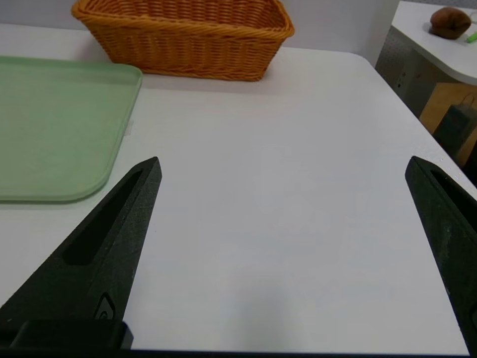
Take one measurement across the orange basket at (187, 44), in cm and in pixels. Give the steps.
Actual size ~ 25.3 cm
Edge pixels: (97, 40), (284, 40)
Size in pixels = 284 - 97 = 187 px
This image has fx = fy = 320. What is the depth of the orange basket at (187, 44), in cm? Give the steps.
Distance from the camera = focal length * actual size / size in pixels = 320 * 25.3 / 187 = 43.3 cm
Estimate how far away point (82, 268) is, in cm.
7.2
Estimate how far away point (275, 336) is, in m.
0.217
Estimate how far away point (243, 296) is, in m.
0.236
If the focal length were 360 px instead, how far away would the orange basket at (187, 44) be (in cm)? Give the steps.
Distance from the camera = focal length * actual size / size in pixels = 360 * 25.3 / 187 = 48.7 cm
